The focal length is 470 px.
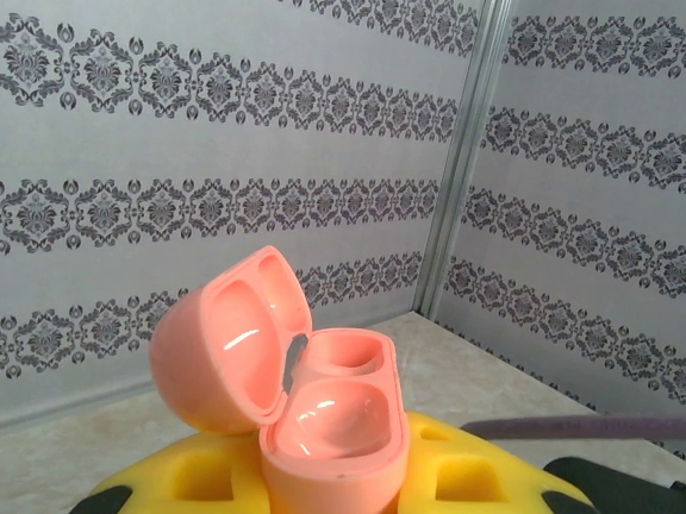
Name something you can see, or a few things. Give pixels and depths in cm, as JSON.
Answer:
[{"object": "open case", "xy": [329, 420], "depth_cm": 7.2}]

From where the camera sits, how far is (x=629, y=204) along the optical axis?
2.138 feet

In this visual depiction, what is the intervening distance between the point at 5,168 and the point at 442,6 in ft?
1.96

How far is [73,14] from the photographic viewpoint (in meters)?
0.40

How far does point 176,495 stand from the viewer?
6.5 centimetres

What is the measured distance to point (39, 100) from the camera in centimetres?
39.9

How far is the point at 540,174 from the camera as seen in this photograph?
737 millimetres

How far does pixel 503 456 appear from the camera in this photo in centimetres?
7.0

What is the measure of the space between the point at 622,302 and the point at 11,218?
752 millimetres

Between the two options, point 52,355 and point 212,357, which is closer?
point 212,357

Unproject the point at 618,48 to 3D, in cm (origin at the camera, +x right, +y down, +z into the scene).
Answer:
(37.1, -28.1, 64.0)

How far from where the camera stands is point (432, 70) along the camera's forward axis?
72.2 centimetres

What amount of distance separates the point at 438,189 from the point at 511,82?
20.5 centimetres

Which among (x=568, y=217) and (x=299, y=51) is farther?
(x=568, y=217)

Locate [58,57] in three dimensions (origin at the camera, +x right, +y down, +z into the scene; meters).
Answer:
(-0.245, -0.172, 0.399)

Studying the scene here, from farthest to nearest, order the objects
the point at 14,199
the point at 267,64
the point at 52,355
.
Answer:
the point at 267,64, the point at 52,355, the point at 14,199

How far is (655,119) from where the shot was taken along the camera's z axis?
0.62m

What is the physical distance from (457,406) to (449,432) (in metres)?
0.57
